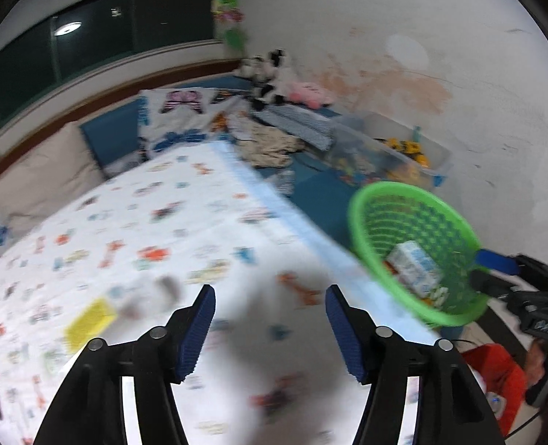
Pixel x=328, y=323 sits 20 centimeters from the camera.
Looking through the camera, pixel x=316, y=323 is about 20 centimeters away.
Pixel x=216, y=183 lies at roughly 36 centimeters from the camera.
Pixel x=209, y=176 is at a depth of 38 centimeters.
